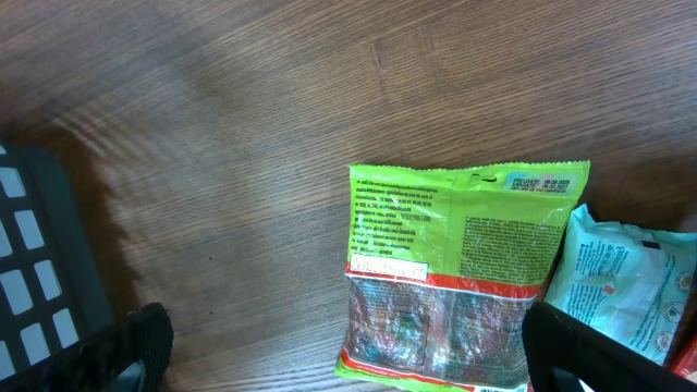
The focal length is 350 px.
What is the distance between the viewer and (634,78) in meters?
0.222

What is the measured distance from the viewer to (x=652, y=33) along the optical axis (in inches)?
8.54

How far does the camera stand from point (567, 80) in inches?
8.93

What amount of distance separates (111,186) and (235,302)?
13.7 cm

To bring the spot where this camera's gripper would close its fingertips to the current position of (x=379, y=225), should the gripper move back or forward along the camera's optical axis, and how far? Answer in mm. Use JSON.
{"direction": "forward", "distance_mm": 133}

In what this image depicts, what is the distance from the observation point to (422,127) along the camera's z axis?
243 mm

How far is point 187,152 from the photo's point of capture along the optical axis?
10.61 inches

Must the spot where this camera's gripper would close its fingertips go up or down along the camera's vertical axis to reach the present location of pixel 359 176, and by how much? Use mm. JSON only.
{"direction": "up", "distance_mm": 47}

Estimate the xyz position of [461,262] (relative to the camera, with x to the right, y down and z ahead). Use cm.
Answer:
(6.9, 4.1, 22.0)

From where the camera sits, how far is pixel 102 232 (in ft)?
0.946

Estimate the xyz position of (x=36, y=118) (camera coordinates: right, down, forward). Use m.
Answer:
(-0.254, -0.064, 0.284)

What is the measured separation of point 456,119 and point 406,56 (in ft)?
0.179

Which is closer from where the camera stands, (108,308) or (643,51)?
(643,51)

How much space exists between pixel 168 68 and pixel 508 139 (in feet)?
0.823

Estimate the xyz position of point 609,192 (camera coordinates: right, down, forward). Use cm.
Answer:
(17.1, -0.3, 23.2)

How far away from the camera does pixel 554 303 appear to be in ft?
0.725

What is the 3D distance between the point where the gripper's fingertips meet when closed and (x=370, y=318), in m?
0.151

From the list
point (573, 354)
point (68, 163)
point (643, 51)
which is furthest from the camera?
point (68, 163)

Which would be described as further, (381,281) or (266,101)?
(266,101)

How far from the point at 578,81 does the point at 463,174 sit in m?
0.099

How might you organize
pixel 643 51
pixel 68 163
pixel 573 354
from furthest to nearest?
1. pixel 68 163
2. pixel 643 51
3. pixel 573 354

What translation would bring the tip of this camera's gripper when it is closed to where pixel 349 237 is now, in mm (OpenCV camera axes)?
(0, -7, 140)

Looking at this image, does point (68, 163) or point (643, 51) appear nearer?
point (643, 51)

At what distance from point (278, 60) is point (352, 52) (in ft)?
0.175

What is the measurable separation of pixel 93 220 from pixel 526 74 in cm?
34.7

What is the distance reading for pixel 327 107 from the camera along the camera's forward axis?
0.251 meters

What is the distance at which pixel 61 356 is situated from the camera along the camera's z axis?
0.066 m
